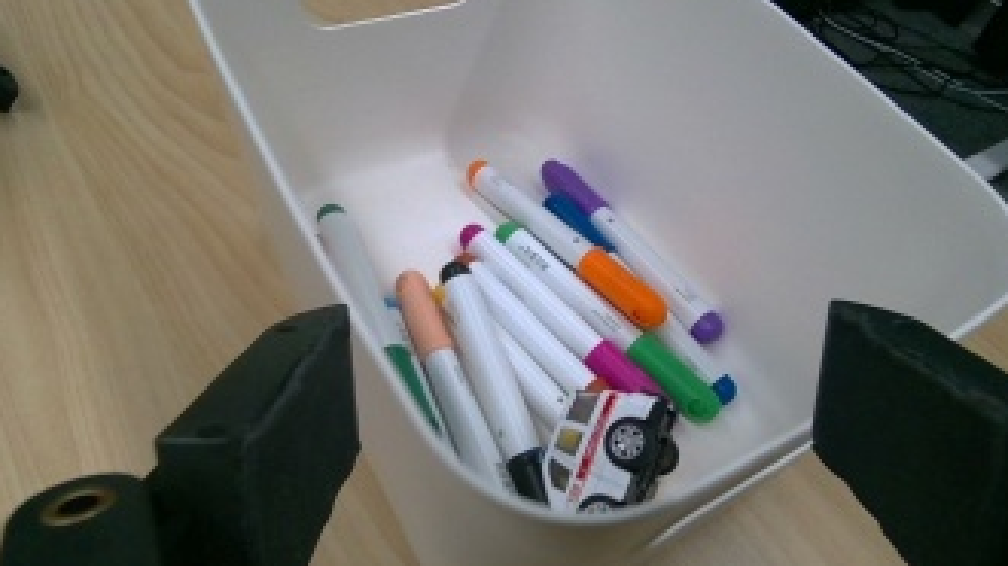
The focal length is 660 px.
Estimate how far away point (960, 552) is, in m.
0.070
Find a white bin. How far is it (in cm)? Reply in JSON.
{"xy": [613, 62], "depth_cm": 31.5}
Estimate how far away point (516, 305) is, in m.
0.311
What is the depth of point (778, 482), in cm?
29.0
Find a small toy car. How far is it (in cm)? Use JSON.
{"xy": [613, 448], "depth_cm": 26.8}
